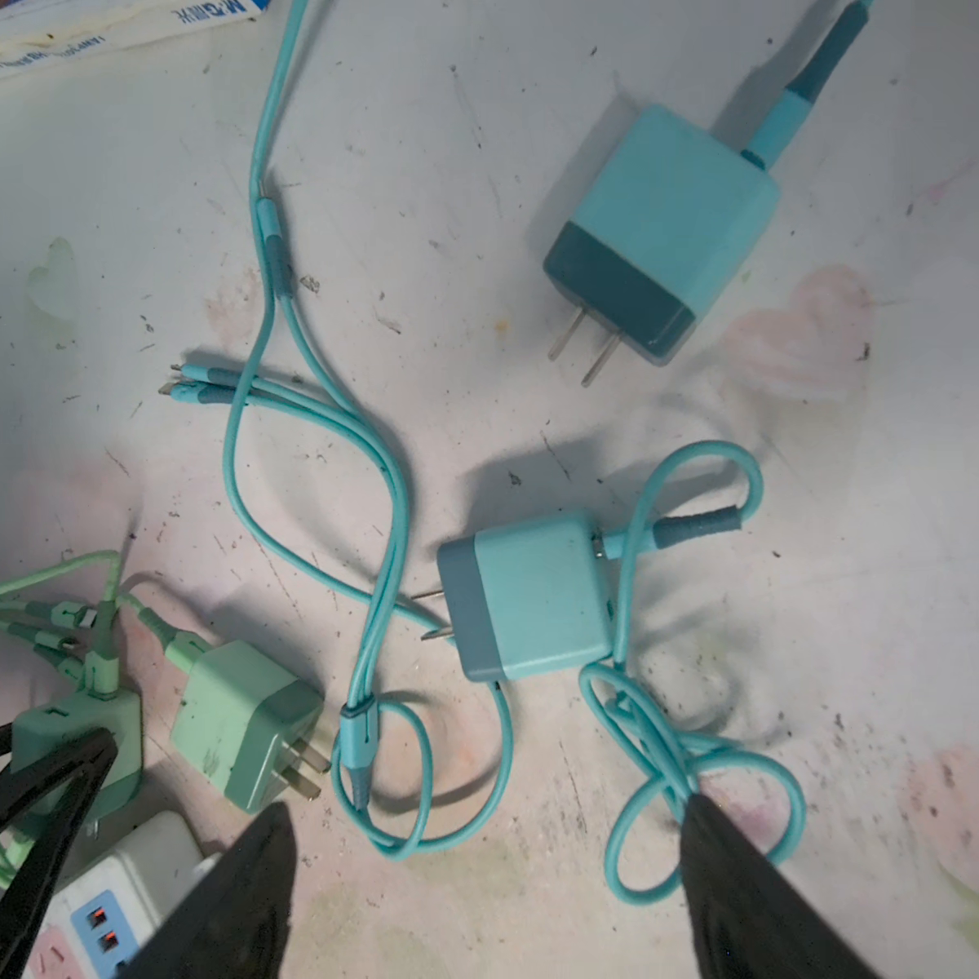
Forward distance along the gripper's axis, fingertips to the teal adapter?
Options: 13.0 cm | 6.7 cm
6.7 cm
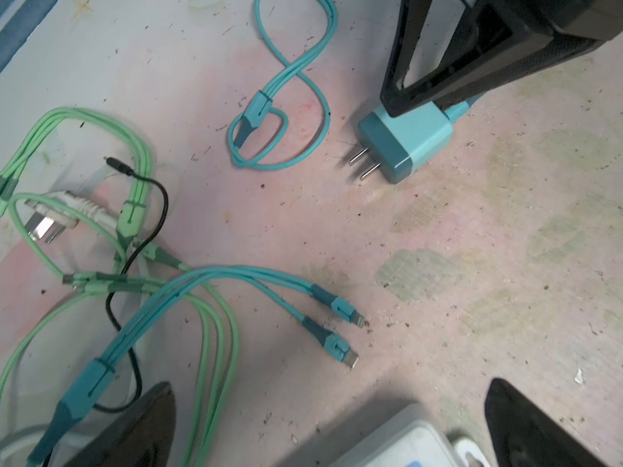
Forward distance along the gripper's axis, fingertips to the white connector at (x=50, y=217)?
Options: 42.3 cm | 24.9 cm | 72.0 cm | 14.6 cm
14.6 cm
